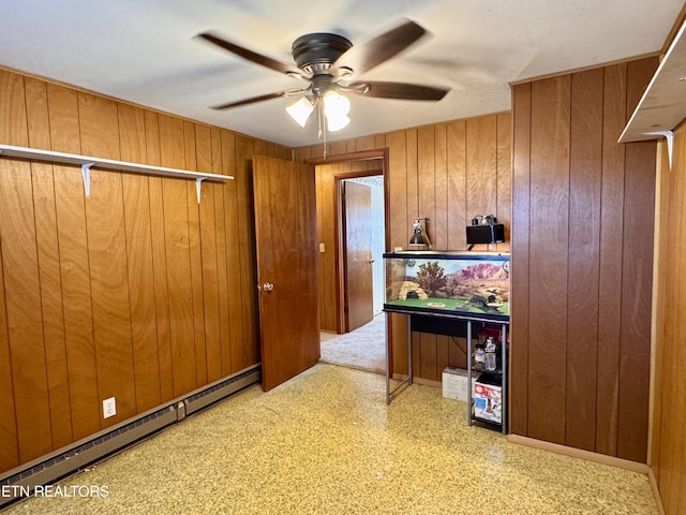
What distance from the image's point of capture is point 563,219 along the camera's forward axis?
86.9 inches

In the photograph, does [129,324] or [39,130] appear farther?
[129,324]

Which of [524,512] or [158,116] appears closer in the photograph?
[524,512]

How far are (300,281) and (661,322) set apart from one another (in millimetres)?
2759

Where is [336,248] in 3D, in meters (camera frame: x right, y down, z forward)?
(-0.09, -0.12, 4.93)

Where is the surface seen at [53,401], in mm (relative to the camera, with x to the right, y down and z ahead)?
(-1662, 826, 2107)

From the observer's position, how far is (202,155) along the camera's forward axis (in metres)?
2.97

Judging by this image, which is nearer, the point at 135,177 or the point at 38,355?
the point at 38,355

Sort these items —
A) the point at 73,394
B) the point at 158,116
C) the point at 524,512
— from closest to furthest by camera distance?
the point at 524,512 → the point at 73,394 → the point at 158,116

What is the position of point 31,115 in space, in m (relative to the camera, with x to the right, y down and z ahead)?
(-1.71, -0.78, 2.02)

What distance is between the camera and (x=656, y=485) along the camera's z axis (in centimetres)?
190

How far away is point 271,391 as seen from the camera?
329 centimetres

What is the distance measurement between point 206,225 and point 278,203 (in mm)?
700

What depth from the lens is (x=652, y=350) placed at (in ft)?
6.63

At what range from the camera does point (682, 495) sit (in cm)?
149

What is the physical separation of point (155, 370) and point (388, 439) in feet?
5.59

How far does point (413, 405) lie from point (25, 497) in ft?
8.14

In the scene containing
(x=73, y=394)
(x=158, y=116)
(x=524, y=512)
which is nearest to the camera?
(x=524, y=512)

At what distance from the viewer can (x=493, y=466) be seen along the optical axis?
2.17 metres

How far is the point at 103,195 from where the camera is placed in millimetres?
2342

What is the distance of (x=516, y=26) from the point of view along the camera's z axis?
1638 mm

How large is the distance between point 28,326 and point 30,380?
0.97 ft

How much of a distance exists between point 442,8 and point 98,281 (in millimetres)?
2403
